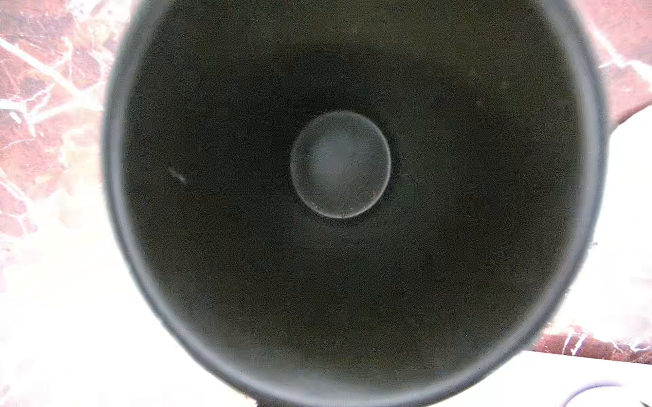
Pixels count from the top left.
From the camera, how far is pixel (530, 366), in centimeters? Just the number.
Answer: 19.2
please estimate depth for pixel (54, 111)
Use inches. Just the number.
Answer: 7.2
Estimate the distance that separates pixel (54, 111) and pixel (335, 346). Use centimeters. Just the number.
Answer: 27.1
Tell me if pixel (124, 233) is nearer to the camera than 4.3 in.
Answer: yes
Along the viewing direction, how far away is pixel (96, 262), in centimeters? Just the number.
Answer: 20.8
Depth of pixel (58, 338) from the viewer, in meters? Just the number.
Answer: 0.231
